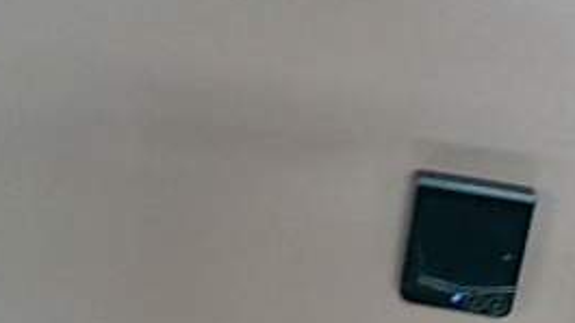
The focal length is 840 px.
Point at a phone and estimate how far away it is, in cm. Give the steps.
Position in the image: (467, 246)
Edges: (406, 234), (523, 254)
Span in the image = sqrt((523 - 406)^2 + (254 - 234)^2) = 119 px
Real span: about 7.1 cm
Depth = focal length * real span / span in the image = 840 * 7.1 / 119 = 50.1 cm
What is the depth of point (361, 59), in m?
0.481
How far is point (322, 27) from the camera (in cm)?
47.6
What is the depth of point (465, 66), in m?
0.478
